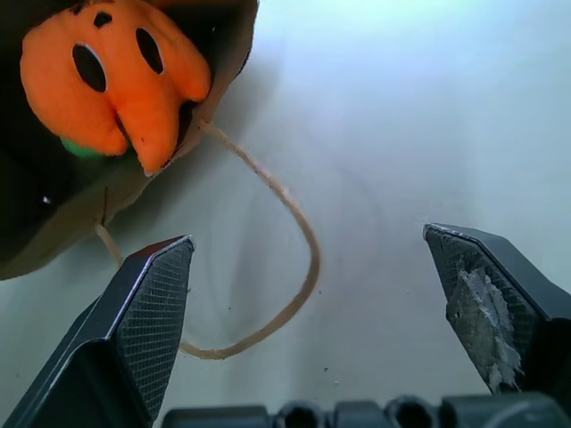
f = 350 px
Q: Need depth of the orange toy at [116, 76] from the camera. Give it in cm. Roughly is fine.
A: Approximately 15 centimeters
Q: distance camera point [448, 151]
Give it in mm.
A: Approximately 140 millimeters
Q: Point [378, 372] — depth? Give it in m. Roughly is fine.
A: Approximately 0.11 meters
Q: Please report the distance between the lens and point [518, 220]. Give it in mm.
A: Approximately 117 millimeters
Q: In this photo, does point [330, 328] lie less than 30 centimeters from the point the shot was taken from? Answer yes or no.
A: Yes
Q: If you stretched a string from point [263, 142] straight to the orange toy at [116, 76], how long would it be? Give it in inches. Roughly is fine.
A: Approximately 3 inches
